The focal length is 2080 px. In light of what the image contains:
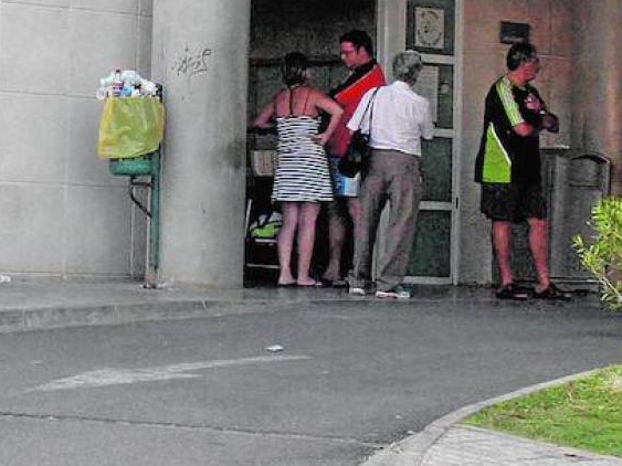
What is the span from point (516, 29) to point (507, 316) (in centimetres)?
556

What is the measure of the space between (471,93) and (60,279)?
507 centimetres

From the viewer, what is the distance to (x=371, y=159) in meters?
17.1

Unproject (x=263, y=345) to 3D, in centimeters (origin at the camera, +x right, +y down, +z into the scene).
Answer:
(-30, 71, 1328)

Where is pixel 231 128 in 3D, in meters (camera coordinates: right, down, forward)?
(-0.66, -0.86, 17.21)

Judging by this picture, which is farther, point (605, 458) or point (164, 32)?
point (164, 32)

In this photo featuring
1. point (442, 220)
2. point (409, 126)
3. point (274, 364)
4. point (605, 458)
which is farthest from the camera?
point (442, 220)

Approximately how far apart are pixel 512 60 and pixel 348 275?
9.59ft

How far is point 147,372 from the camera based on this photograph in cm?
1183

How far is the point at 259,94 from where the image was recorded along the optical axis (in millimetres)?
21454

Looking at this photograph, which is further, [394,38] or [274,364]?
[394,38]

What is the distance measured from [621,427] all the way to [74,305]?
19.3 ft

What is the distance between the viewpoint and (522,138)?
56.8 feet

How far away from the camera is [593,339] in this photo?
549 inches

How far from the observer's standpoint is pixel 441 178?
2019 centimetres

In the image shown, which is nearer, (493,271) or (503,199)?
(503,199)

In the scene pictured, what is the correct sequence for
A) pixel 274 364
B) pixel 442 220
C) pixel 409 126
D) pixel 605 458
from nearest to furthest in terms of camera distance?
pixel 605 458 < pixel 274 364 < pixel 409 126 < pixel 442 220

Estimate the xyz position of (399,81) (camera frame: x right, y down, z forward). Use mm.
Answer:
(727, -1249, 17061)

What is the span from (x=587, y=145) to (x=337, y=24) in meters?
2.76

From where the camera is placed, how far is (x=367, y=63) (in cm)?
1753

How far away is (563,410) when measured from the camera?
10.4 meters

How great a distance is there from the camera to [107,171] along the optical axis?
57.8 feet

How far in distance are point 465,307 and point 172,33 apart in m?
3.31
